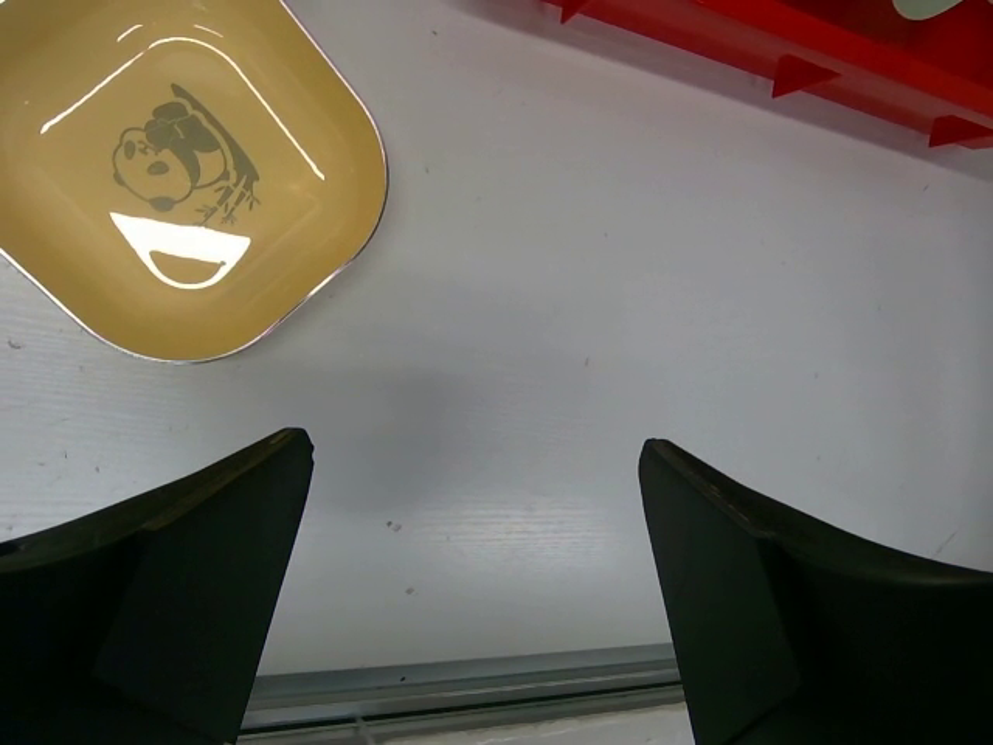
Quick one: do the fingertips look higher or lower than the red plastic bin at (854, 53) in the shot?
In the shot, the fingertips appear lower than the red plastic bin at (854, 53).

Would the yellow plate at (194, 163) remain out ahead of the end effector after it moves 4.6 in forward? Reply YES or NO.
YES

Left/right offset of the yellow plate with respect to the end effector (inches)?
From here, 5.0 in left.

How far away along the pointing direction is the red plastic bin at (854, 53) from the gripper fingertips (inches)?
9.0 in ahead.

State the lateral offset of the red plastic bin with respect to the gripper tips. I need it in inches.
Maybe 7.0 in right.

